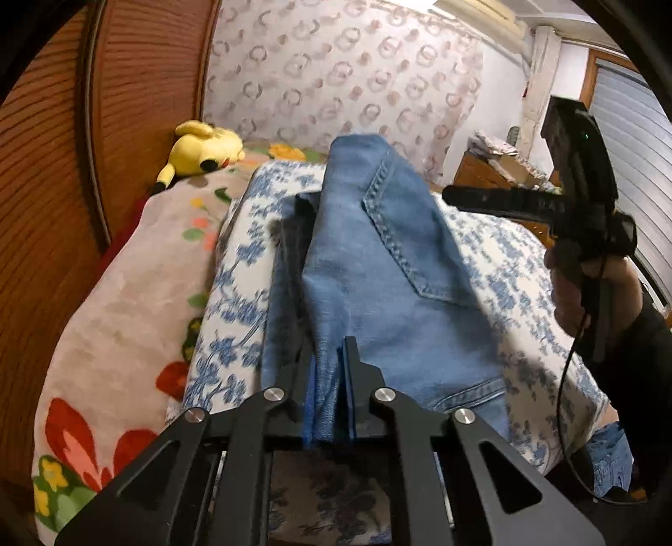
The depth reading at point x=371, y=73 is 1477 millimeters.
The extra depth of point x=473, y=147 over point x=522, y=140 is 336 millimeters.
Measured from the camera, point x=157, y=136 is 613 millimeters away.
